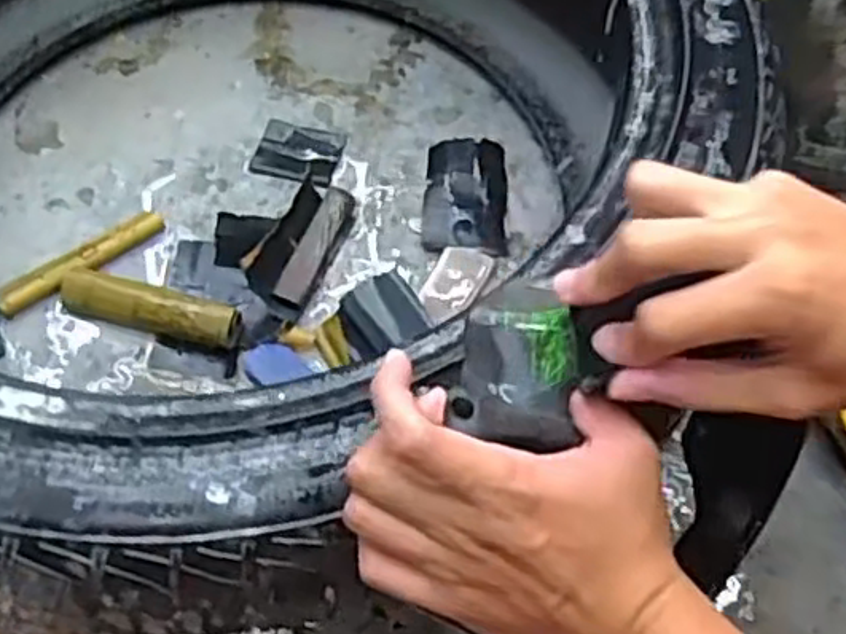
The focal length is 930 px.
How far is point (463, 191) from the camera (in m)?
0.759
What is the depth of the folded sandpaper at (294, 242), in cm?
72.8
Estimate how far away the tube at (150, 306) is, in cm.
71.2
